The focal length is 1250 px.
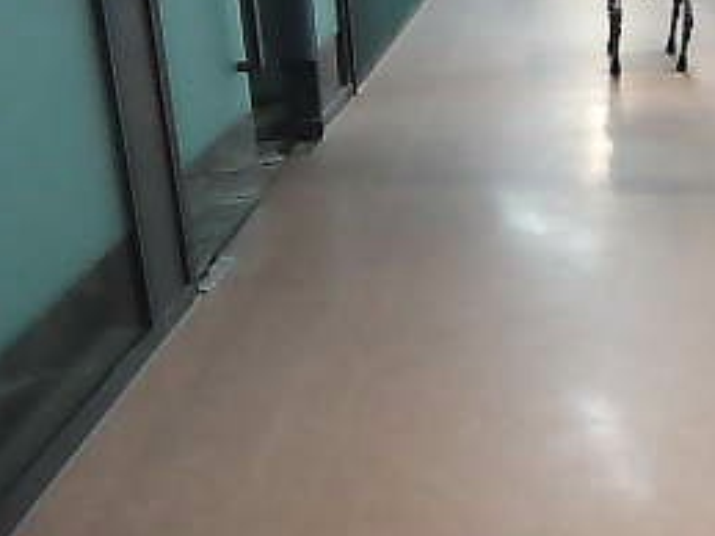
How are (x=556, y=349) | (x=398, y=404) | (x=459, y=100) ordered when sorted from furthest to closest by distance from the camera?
1. (x=459, y=100)
2. (x=556, y=349)
3. (x=398, y=404)

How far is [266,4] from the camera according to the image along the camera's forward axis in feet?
13.922

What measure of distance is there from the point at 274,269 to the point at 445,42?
2.930 metres

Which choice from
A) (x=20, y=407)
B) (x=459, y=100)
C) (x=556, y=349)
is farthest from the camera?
(x=459, y=100)

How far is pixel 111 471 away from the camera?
2.277 m

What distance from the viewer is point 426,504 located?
6.799ft

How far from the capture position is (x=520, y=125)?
4.529 m

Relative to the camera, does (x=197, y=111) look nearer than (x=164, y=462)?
No

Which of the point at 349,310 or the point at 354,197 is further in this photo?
the point at 354,197

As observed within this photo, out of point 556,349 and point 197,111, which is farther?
point 197,111

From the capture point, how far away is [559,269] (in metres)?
3.109

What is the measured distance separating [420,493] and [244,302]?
41.54 inches

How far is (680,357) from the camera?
2.551 metres

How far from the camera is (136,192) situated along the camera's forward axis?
9.068 feet

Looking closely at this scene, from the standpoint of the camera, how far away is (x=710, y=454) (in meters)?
2.149

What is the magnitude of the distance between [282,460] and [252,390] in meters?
0.313

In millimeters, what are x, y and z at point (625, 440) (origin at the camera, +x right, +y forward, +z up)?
(486, 2233, -313)

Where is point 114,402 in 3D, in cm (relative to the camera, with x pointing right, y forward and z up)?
(-47.7, 255.7, -26.8)

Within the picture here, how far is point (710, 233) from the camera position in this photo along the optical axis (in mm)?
3289

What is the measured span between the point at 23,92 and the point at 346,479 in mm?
854

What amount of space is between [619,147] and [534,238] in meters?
0.998

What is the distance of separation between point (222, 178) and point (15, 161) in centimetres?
124.8

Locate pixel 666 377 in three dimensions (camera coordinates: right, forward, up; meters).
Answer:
(0.621, 2.467, -0.217)
